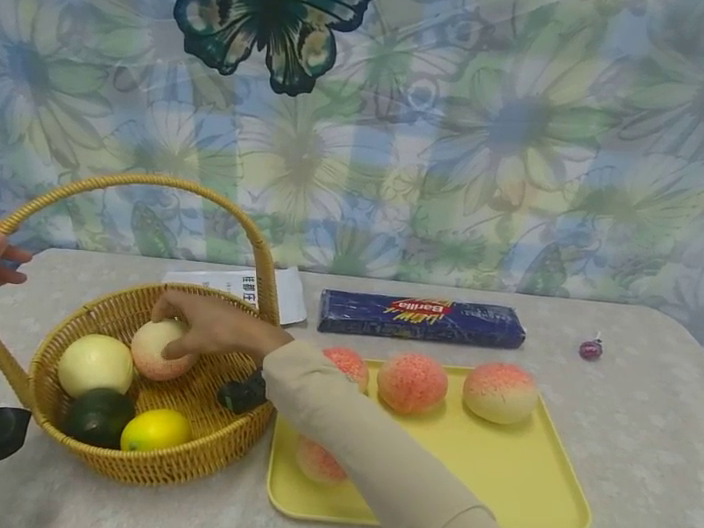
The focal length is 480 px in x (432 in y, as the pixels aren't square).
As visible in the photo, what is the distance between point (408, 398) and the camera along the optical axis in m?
0.51

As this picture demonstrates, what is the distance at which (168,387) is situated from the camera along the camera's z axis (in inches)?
20.34

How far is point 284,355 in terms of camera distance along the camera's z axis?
371mm

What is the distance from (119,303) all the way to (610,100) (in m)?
0.62

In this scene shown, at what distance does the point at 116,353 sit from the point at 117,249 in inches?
12.81

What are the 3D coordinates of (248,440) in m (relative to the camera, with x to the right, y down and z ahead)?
(-0.101, 0.193, 0.452)

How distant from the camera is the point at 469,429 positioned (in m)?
0.52

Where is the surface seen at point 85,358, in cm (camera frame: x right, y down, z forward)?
(-26.4, 10.4, 45.1)

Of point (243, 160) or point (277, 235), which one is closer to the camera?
point (243, 160)

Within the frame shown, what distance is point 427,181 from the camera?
2.149ft

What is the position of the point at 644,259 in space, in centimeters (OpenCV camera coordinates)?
(41.3, -0.6, 72.4)

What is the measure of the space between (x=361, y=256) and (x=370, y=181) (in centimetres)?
13.6

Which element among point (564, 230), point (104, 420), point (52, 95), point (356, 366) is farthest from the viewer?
point (564, 230)

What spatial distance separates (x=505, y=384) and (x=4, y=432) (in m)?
0.45

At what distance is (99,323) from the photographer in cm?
52.4

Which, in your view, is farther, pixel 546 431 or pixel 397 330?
pixel 397 330

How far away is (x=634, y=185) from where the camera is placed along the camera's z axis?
25.74 inches

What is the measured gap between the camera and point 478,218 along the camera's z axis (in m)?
0.69

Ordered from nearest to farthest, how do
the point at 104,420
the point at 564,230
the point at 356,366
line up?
the point at 104,420 → the point at 356,366 → the point at 564,230

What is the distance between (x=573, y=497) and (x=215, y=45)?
63.9cm

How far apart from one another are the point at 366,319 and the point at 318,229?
180 mm

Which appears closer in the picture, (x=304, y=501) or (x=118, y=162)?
(x=304, y=501)

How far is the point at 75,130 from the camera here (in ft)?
1.99
